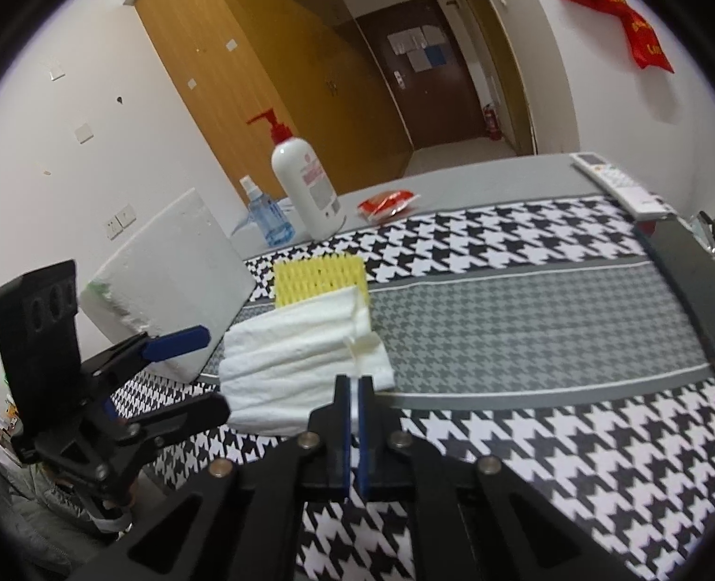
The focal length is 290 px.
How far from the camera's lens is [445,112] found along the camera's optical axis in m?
2.99

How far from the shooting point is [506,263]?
0.720 ft

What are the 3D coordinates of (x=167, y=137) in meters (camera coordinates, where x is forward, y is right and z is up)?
(1.155, -1.038, 0.871)

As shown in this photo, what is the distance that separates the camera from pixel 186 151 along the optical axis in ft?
4.18

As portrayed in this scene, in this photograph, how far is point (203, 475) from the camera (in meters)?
0.06

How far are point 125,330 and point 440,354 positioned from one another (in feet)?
0.98

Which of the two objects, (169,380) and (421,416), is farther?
(169,380)

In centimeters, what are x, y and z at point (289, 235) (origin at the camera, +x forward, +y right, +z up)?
(46.2, -11.3, 9.2)

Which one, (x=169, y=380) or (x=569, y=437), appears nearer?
(x=569, y=437)

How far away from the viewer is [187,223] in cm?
28.1

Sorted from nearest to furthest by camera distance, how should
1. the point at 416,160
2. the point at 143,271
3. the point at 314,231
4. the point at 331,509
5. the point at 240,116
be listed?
1. the point at 331,509
2. the point at 143,271
3. the point at 314,231
4. the point at 240,116
5. the point at 416,160

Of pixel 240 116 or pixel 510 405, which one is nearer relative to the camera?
pixel 510 405

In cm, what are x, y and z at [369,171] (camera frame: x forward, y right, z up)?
(202.4, 9.3, 89.5)

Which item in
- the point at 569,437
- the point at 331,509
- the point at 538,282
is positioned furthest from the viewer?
the point at 538,282

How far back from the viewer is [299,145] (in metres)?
0.33

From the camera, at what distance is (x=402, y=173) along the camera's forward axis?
2805mm

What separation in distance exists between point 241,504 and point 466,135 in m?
3.96

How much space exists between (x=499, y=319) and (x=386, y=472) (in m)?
0.15

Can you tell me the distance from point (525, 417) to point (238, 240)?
0.63m

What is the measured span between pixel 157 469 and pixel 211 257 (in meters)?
0.25

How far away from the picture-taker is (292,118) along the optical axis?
1.24m

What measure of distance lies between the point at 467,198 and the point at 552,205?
11.1 centimetres

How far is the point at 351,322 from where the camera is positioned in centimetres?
16.6
